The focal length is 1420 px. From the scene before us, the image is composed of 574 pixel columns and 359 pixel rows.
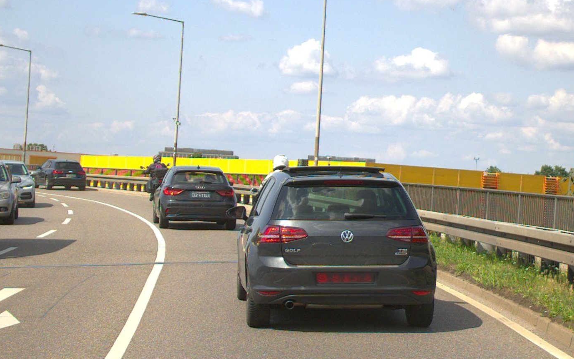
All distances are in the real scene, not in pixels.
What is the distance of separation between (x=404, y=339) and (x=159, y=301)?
12.8 ft

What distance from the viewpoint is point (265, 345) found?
1204 centimetres

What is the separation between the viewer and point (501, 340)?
1232 cm

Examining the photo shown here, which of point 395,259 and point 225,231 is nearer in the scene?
point 395,259

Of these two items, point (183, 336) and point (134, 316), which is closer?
point (183, 336)

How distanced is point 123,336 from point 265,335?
1.25 metres

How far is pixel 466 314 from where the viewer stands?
14.5 m

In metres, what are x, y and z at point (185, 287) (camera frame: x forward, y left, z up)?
(17.27, 1.23, -1.30)

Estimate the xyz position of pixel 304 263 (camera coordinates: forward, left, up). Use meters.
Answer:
(12.05, -0.15, -0.71)

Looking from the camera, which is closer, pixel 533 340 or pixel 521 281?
pixel 533 340

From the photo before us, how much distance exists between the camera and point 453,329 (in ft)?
41.4

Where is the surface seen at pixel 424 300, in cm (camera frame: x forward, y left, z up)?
(1214, -118, -102)

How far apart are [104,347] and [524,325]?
4.15 metres

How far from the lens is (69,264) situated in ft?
68.0

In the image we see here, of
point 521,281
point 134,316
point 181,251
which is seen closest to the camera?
point 134,316

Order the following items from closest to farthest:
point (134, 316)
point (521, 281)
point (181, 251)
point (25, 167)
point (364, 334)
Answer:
point (364, 334), point (134, 316), point (521, 281), point (181, 251), point (25, 167)

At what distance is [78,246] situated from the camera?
24.7 metres

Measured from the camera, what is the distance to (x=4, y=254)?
2230 cm

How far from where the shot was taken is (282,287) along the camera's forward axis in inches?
479

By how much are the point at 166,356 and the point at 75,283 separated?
661 cm

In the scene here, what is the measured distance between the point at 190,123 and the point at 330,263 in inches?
2342

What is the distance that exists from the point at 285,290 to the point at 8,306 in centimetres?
398

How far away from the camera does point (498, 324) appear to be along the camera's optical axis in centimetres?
1357
